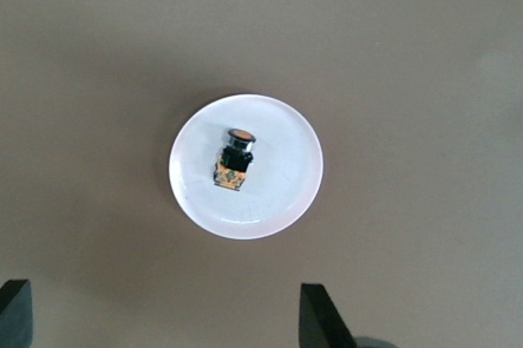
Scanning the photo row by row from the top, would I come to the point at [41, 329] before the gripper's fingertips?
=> no
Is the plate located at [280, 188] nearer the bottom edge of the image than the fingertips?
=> no
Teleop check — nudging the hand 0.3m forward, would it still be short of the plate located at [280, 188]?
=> yes
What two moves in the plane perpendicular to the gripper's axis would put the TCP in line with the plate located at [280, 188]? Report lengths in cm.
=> 11.6 right, then 6.3 down
